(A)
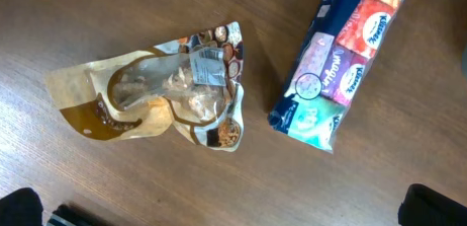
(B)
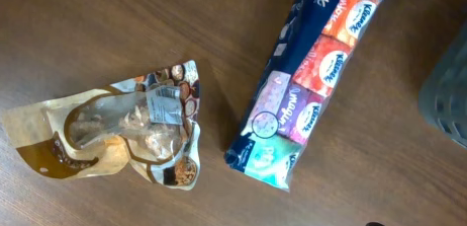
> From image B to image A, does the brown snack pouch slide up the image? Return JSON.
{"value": "yes"}
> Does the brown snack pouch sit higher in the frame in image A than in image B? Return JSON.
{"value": "yes"}
